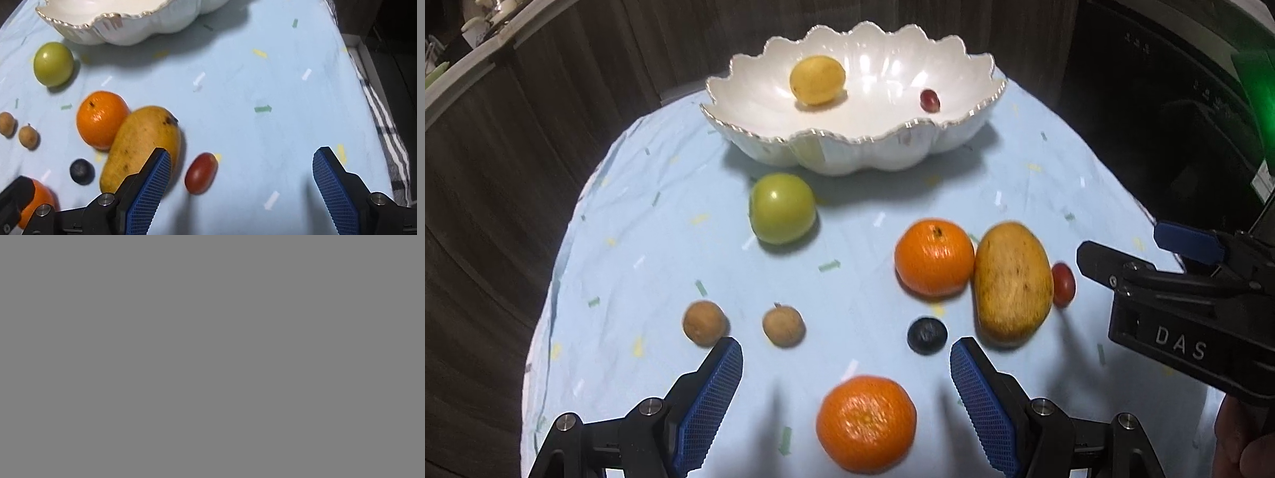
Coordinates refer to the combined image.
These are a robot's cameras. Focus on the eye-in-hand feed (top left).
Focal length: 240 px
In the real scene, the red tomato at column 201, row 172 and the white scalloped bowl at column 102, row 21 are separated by 13.8 centimeters, point to point.
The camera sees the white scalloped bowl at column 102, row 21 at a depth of 16.2 centimeters.
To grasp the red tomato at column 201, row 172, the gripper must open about 1.9 centimeters.
